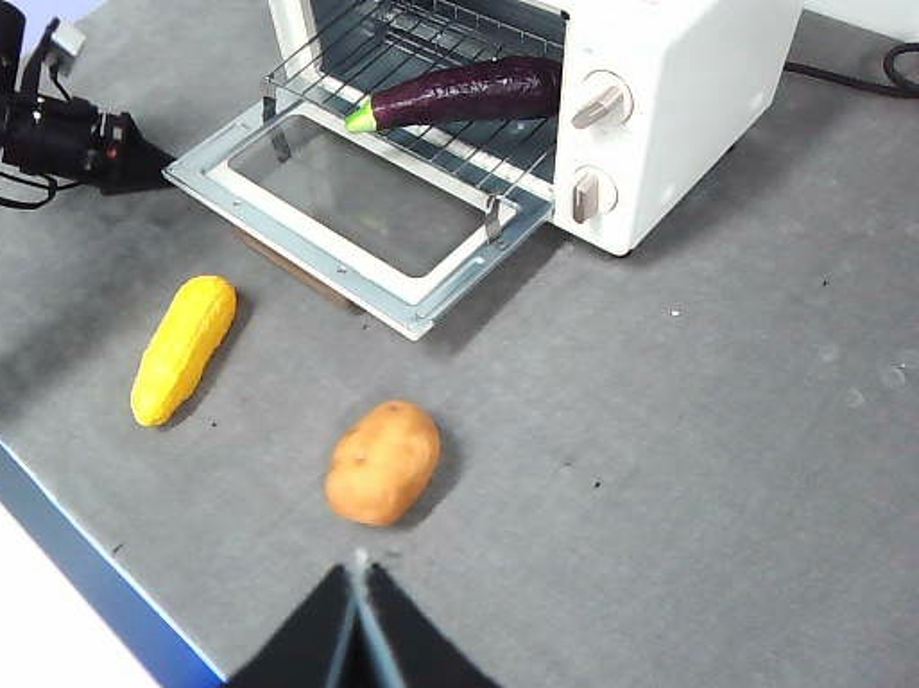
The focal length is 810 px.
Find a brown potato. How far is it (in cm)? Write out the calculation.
Pixel: (382, 463)
Opposite edges: (354, 520), (413, 401)
Span in pixels = sqrt((413 - 354)**2 + (520 - 401)**2) = 133 px
Actual span ~ 8.9 cm
Distance = focal length * actual span / span in pixels = 810 * 8.9 / 133 = 54.2 cm
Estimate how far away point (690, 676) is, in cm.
46.3
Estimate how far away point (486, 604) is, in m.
0.501
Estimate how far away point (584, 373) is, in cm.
57.7
